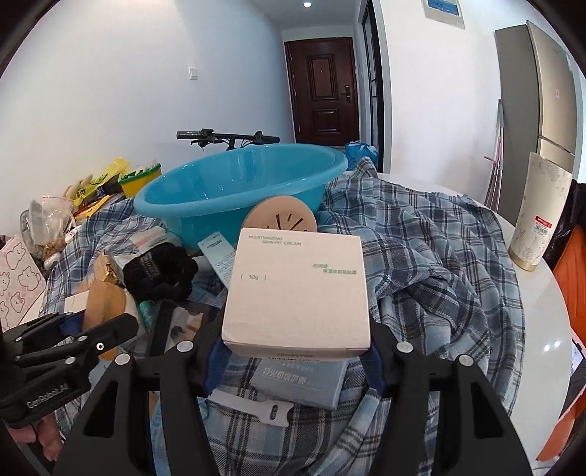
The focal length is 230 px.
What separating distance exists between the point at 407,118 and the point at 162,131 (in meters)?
1.520

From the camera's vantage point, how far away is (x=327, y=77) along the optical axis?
312.8 cm

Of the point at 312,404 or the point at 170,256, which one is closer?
the point at 312,404

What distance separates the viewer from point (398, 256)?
22.3cm

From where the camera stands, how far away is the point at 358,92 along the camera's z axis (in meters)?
3.175

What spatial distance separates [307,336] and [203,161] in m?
0.469

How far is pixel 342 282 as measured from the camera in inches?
3.63

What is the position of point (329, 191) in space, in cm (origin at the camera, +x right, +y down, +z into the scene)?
(7.0, -9.9, 40.8)

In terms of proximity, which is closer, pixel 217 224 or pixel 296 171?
pixel 217 224

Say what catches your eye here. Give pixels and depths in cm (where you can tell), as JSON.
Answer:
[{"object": "grey-blue box", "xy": [300, 381], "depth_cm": 13.7}, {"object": "blue plaid cloth", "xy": [440, 264], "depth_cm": 21.3}, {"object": "beige round disc", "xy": [282, 220], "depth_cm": 20.1}, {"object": "white skin cream box", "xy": [297, 293], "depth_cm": 8.9}, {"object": "tall white tube", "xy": [538, 212]}]

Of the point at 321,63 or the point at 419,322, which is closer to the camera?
the point at 419,322

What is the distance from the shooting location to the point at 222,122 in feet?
5.080

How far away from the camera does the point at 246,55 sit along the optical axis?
1.698 m

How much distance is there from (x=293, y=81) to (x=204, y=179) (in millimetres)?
4006

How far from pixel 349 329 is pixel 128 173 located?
0.865m

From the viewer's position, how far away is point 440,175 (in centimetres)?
137.4

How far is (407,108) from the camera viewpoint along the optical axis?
1164 mm

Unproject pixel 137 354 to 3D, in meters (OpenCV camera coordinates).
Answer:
(-0.163, 0.115, 0.175)
